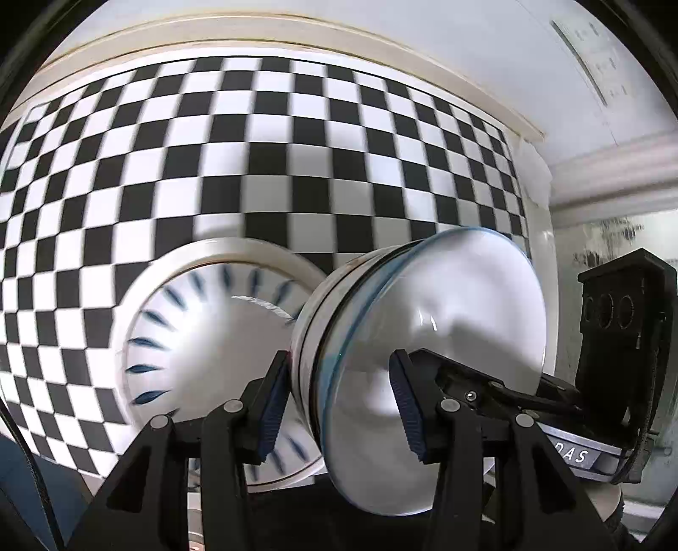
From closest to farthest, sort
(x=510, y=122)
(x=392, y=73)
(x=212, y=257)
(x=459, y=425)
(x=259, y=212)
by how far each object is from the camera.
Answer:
(x=459, y=425)
(x=212, y=257)
(x=259, y=212)
(x=392, y=73)
(x=510, y=122)

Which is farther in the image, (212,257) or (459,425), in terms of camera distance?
(212,257)

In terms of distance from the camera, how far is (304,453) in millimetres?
195

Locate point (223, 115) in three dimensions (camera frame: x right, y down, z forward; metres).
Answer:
(-0.130, -0.189, 0.218)

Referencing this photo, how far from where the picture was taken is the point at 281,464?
0.609 feet

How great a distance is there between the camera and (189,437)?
0.203ft

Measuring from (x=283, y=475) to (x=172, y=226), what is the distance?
0.252 m

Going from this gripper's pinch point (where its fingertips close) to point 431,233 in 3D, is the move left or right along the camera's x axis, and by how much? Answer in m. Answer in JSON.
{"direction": "right", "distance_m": 0.113}

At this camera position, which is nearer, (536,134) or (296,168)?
(296,168)

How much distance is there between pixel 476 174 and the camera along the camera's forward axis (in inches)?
13.48

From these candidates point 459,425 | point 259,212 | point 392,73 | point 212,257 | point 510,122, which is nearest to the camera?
point 459,425

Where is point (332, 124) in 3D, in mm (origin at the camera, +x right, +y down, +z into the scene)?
(-8, -190, 259)

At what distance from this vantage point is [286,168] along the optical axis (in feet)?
0.789

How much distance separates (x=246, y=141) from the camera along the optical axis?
0.226 metres

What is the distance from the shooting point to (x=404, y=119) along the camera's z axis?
0.971ft

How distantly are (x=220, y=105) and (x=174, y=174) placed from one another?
9.9 centimetres

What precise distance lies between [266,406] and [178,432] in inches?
1.32

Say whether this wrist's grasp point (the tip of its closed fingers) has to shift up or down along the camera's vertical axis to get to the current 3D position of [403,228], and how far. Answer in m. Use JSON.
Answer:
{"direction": "up", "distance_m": 0.101}

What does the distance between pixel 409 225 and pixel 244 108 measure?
0.780ft

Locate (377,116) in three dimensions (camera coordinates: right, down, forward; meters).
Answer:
(0.049, -0.221, 0.281)

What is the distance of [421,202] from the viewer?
0.972 ft

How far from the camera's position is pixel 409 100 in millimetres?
302

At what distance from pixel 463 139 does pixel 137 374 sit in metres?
0.519

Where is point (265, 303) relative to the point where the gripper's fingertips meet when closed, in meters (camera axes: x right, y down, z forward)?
(-0.061, -0.021, 0.074)

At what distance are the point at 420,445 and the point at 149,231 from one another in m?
0.264

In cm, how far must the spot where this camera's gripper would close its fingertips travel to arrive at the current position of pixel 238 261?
11.1

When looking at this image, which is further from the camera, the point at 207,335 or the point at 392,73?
the point at 392,73
